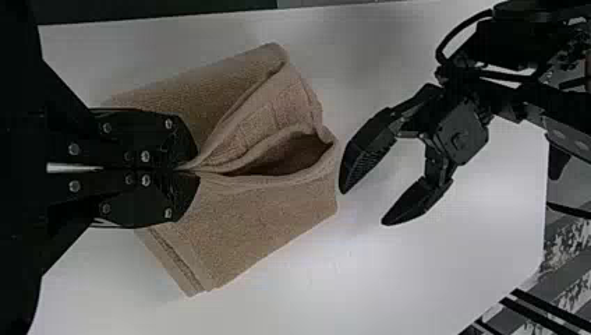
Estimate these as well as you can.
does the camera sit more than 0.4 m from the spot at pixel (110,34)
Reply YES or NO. NO
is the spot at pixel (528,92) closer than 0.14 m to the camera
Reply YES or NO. NO
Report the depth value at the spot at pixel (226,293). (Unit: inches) 13.4 in
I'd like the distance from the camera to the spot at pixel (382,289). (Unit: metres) 0.464 m
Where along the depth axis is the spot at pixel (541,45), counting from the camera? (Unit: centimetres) 26.8 cm
